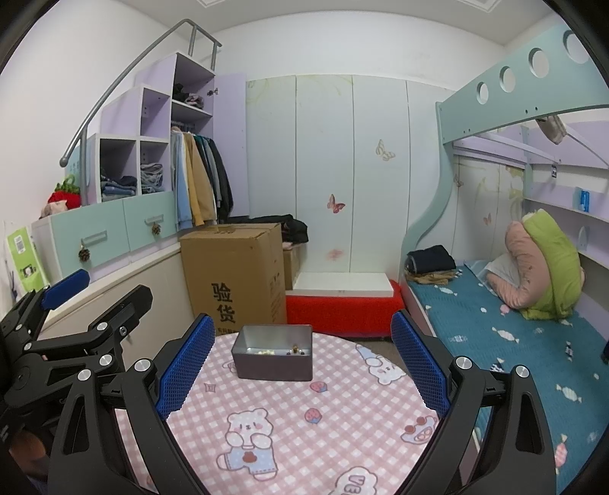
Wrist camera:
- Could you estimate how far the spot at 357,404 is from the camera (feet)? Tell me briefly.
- Around 1.1 ft.
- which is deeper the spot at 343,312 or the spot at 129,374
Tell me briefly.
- Farther: the spot at 343,312
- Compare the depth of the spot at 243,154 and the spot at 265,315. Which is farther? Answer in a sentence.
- The more distant is the spot at 243,154.
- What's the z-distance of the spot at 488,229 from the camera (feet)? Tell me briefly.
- 4.7 ft, roughly.
